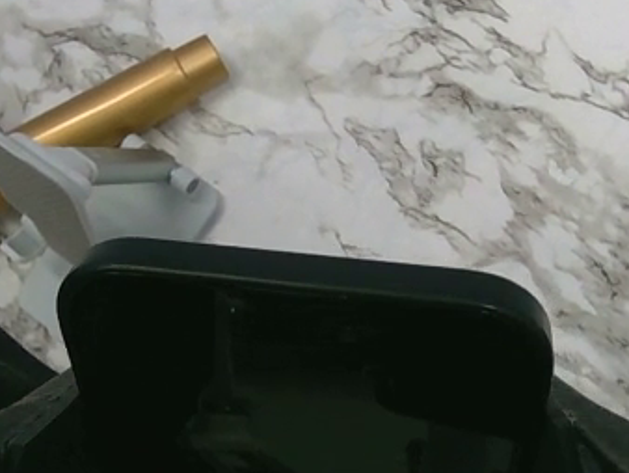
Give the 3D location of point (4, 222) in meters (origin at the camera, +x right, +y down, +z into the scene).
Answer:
(-0.172, -0.008, 0.411)

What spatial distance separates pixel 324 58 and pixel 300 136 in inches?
1.80

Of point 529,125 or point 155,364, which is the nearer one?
point 155,364

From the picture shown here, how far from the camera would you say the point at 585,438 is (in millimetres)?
90

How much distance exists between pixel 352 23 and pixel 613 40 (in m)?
0.14

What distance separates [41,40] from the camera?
0.43 m

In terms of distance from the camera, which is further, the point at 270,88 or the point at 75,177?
the point at 270,88

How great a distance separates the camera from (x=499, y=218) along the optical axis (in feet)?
1.19

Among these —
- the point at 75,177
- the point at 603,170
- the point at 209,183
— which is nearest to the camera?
the point at 75,177

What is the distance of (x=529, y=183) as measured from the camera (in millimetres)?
364

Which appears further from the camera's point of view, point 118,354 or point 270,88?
point 270,88

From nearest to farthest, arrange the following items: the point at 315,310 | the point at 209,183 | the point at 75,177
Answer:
the point at 315,310, the point at 75,177, the point at 209,183

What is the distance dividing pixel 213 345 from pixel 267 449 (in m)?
0.02

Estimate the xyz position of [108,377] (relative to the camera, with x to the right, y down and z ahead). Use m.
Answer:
(-0.031, 0.021, 0.112)

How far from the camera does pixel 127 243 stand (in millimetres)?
104

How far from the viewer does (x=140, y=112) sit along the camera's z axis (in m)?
0.39

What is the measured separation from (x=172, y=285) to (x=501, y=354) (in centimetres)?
4.6

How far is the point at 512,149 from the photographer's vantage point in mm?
370

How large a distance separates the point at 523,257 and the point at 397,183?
0.07 metres

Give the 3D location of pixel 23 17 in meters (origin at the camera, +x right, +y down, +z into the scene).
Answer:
(-0.172, -0.129, 0.440)

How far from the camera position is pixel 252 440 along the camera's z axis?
11.6 cm

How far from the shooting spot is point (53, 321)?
0.39 metres
